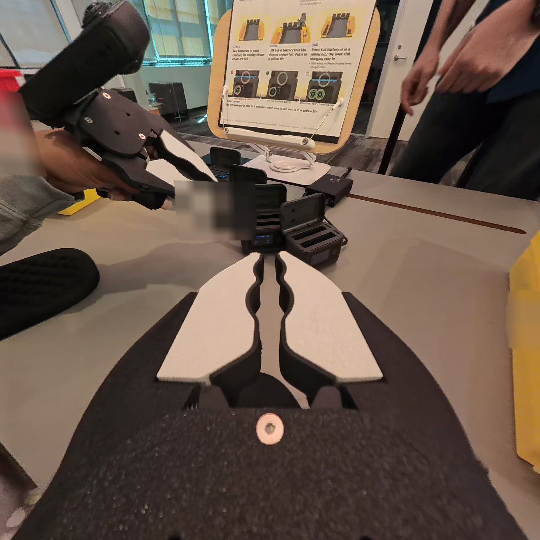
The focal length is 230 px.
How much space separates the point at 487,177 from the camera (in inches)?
22.44

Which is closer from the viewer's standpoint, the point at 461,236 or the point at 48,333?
the point at 48,333

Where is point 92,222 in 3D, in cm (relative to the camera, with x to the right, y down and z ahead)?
(-33.6, -9.0, 43.0)

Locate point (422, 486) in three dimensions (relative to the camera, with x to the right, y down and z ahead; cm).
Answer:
(2.8, 4.0, 4.2)

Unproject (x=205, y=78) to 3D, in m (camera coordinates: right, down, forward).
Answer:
(-1.329, -3.953, 4.666)

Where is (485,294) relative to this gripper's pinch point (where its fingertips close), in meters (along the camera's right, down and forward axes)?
(0.287, 0.042, 0.158)

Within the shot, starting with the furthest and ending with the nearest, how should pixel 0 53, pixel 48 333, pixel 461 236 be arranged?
pixel 0 53, pixel 461 236, pixel 48 333

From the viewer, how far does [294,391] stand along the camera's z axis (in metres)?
0.214

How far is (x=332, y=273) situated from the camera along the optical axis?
33.1cm

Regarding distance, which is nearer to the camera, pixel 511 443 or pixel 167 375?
pixel 167 375

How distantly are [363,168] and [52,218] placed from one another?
2.713 metres

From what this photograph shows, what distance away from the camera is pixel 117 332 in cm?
26.0

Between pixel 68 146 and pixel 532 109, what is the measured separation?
32.24 inches

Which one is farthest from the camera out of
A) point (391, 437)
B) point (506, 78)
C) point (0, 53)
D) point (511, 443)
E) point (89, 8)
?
point (0, 53)

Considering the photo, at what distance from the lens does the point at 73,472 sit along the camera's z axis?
1.83 inches

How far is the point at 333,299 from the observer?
9.1 centimetres

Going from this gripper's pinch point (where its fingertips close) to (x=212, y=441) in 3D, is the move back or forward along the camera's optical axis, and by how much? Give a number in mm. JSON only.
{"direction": "back", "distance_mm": 97}

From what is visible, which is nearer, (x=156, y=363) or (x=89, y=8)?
(x=156, y=363)

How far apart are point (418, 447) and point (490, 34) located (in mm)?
563

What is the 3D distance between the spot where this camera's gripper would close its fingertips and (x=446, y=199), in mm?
555

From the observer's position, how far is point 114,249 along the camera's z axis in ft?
1.210

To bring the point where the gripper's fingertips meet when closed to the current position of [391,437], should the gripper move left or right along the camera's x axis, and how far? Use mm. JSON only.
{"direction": "right", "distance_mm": 26}

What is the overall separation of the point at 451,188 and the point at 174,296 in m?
0.658

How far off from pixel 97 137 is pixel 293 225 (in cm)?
23.3

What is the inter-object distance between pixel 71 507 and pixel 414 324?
1.014 ft

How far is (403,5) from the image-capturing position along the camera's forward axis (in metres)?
2.566

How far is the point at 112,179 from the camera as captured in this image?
227 mm
